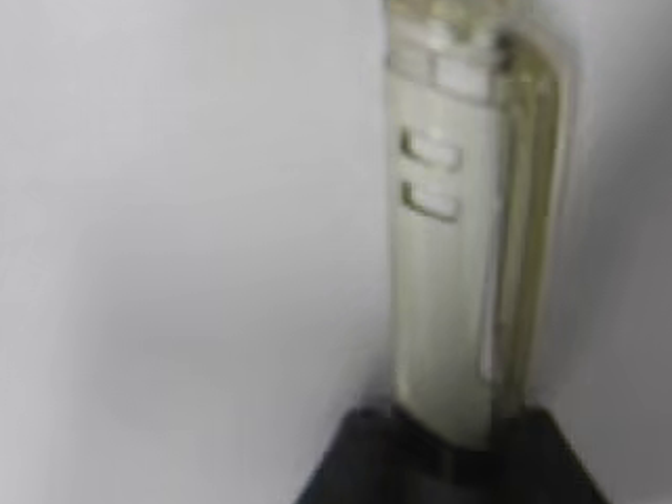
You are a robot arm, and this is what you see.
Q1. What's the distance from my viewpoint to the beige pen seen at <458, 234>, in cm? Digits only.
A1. 9.7

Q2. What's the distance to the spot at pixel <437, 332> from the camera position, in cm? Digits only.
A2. 10.4

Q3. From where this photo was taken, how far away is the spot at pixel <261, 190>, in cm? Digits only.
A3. 10.2

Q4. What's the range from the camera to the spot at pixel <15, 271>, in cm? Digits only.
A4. 11.1

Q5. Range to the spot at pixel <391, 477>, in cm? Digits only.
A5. 10.2

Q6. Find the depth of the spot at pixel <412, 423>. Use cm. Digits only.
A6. 11.0

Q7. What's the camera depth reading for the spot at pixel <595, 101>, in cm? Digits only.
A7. 9.2

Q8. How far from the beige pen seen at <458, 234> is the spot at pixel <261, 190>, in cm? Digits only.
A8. 2.0

